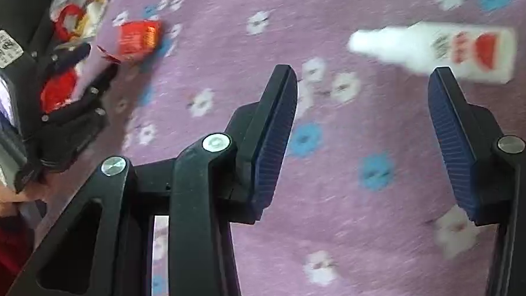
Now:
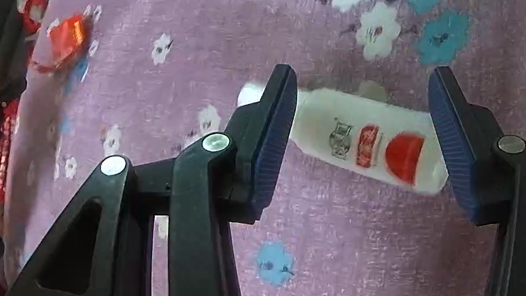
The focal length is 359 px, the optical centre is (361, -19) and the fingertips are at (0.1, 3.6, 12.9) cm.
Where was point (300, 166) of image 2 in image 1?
[399, 86]
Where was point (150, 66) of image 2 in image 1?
[247, 36]
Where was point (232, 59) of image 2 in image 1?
[332, 22]
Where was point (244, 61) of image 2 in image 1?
[343, 22]
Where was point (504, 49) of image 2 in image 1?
out of view
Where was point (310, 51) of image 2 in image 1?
[400, 9]
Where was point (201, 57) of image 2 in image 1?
[301, 24]
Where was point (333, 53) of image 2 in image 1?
[418, 8]
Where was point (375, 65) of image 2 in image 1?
[451, 13]
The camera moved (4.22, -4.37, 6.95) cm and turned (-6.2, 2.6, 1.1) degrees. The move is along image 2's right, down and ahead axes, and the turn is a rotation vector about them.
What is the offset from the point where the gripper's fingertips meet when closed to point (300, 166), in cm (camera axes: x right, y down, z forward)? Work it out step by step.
Same point in image 1: (399, 86)
Lens distortion: too large to triangulate
Depth ≈ 14.8 cm
Right of the camera ≈ -2.8 cm
Down from the camera ≈ 8.5 cm
From the fingertips = (right, down, depth) - fingertips = (-2.8, 8.5, 14.8) - (0.1, 3.6, 12.9) = (-2.9, 4.9, 1.9) cm
Would closing now pinch that exact spot? no
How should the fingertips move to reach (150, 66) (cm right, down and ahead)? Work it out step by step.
Same point in image 1: (247, 36)
Lens distortion: too large to triangulate
Depth ≈ 21.9 cm
Right of the camera ≈ -15.0 cm
Down from the camera ≈ 6.0 cm
From the fingertips = (right, down, depth) - fingertips = (-15.0, 6.0, 21.9) - (0.1, 3.6, 12.9) = (-15.1, 2.4, 9.0) cm
Would closing now pinch that exact spot? no
